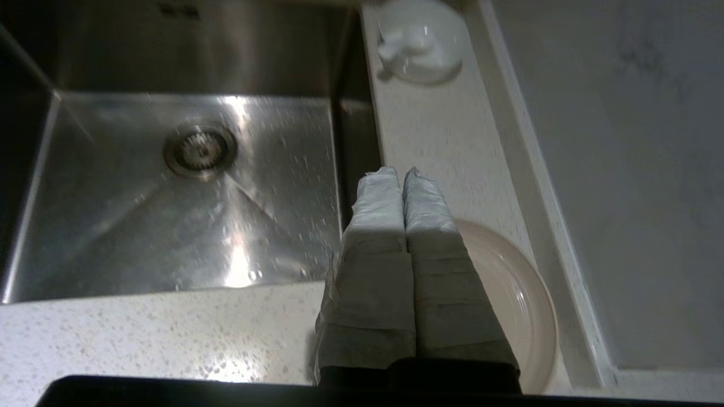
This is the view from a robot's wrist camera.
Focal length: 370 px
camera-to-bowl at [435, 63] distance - 485 mm
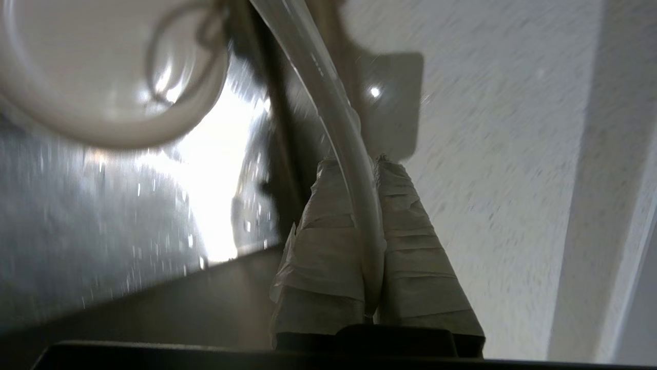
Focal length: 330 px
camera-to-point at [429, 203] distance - 217 mm
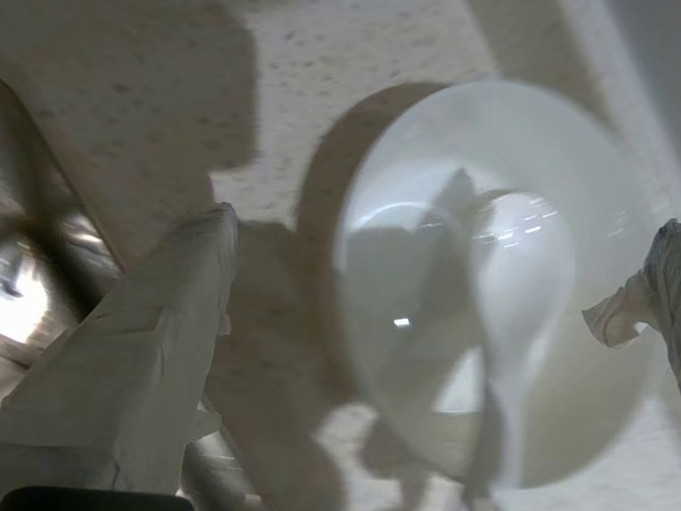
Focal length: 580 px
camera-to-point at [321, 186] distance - 199 mm
